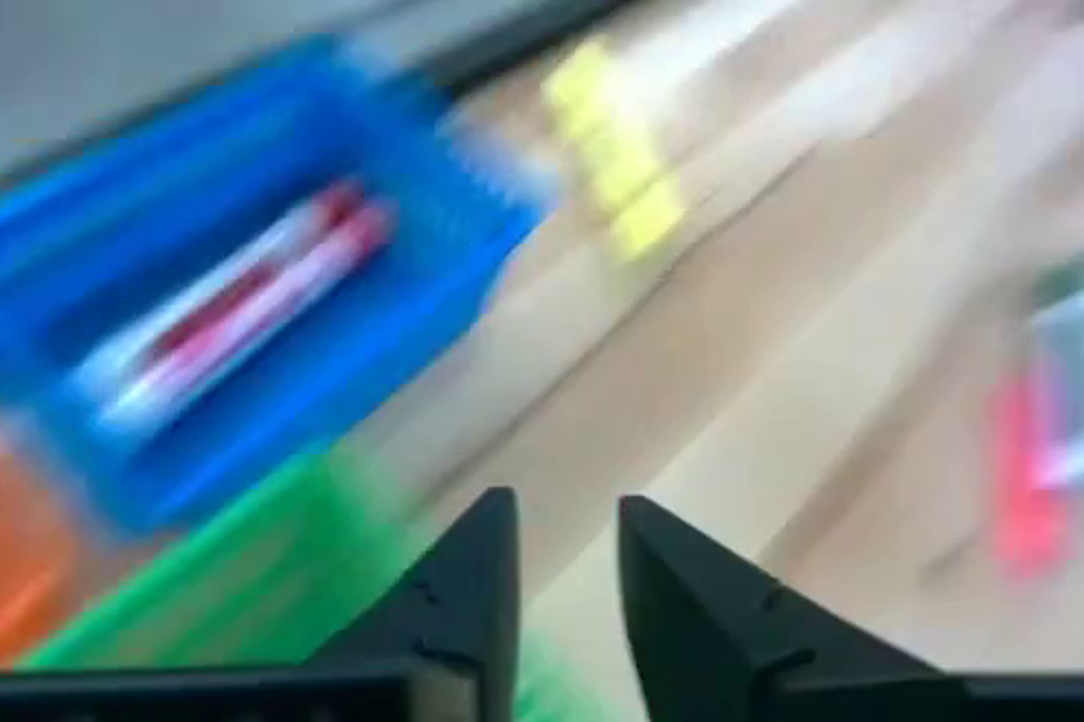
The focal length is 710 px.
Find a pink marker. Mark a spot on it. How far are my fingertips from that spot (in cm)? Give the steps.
Where the fingertips would meet: pixel (577, 523), depth: about 11.0 cm
Pink marker: pixel (205, 356), depth: about 23.0 cm
Forward = object depth - fingertip depth = 23.0 - 11.0 = 12.0 cm
Right of the fingertips: about -11.0 cm
Down from the fingertips: about -3.3 cm
Distance = sqrt(forward^2 + right^2 + down^2) = sqrt(12.0^2 + (-11.0)^2 + (-3.3)^2) = 16.6 cm
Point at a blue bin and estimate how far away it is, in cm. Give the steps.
Pixel: (29, 281)
Edges: (16, 409), (467, 136)
Apparent size = sqrt((467 - 16)^2 + (409 - 136)^2) = 527 px
Actual size: about 15.7 cm
Depth = focal length * actual size / apparent size = 710 * 15.7 / 527 = 21.2 cm
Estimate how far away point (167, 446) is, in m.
0.230
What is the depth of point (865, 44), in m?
0.387
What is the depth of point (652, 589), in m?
0.086
